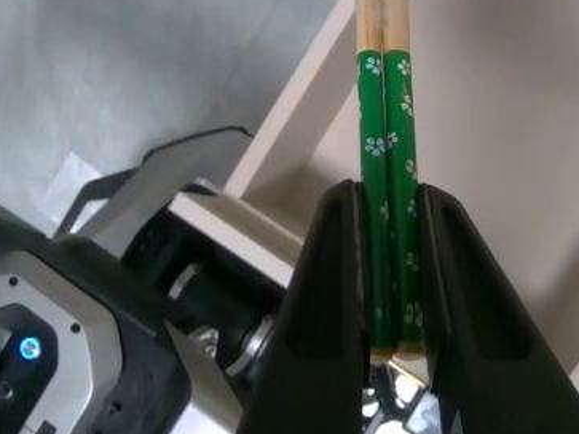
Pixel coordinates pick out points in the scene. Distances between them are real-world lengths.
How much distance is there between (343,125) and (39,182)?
908 mm

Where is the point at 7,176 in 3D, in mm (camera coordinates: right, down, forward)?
(-647, -95, 1281)

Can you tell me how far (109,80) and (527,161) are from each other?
3.061 feet

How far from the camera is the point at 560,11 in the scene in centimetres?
54.2

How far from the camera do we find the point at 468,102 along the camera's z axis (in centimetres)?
56.1

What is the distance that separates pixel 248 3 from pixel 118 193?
0.477 meters

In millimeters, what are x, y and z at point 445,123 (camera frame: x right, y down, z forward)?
(176, -105, 567)

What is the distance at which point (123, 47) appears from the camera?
45.58 inches

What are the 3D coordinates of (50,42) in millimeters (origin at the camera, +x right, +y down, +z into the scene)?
(-526, -389, 1216)

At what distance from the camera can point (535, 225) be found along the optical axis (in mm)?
543

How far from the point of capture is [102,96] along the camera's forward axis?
1.183 meters

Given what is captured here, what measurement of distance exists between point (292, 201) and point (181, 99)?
600 mm

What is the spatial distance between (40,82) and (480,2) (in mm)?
1021

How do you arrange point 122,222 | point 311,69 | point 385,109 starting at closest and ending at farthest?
point 385,109, point 311,69, point 122,222

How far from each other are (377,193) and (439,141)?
47.9 cm

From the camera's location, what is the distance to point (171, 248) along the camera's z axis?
81.6 centimetres

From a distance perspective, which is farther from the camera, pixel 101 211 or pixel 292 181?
pixel 101 211

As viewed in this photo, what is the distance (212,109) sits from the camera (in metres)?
1.101

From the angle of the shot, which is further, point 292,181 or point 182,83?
point 182,83

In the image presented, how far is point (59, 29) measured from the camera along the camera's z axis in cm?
120.5

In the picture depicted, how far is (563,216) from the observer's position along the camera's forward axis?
53.5cm

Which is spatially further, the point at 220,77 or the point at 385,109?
the point at 220,77

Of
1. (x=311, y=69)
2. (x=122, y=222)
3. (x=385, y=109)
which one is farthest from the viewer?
(x=122, y=222)
